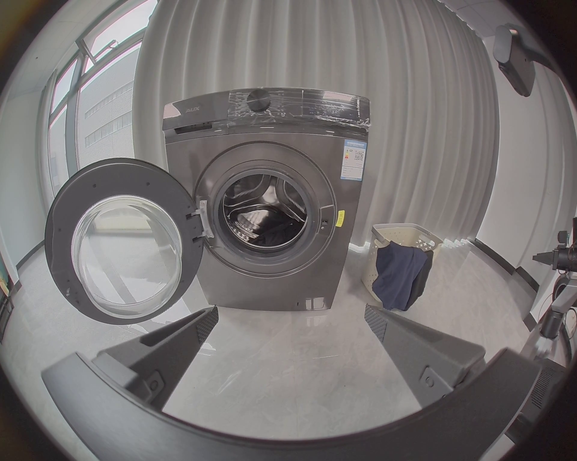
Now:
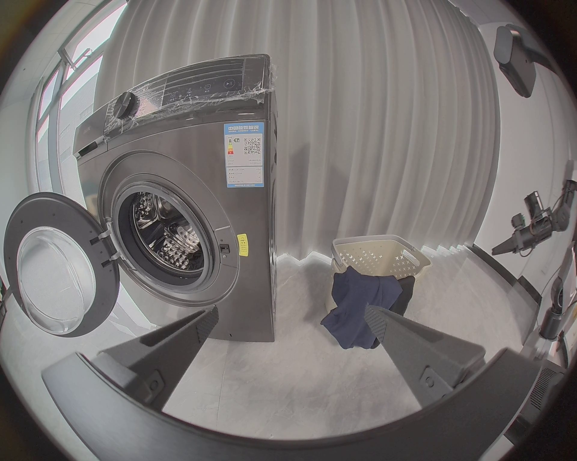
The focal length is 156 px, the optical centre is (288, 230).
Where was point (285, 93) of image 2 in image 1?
hidden
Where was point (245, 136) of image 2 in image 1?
[356, 149]
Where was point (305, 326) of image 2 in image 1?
[350, 297]
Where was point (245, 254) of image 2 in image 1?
[340, 225]
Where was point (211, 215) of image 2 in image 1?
[322, 197]
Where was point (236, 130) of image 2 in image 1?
[351, 144]
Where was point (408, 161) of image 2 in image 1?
[422, 166]
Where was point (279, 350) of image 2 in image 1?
[335, 315]
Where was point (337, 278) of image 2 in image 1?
[381, 251]
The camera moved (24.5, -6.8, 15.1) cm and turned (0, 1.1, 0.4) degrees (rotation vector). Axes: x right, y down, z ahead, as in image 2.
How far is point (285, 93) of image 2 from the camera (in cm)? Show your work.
Same point in image 1: hidden, so can't triangulate
Estimated depth ≈ 62.5 cm
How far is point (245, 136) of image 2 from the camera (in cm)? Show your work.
Same point in image 1: (356, 149)
Lens distortion: too large to triangulate
Estimated depth ≈ 22.6 cm
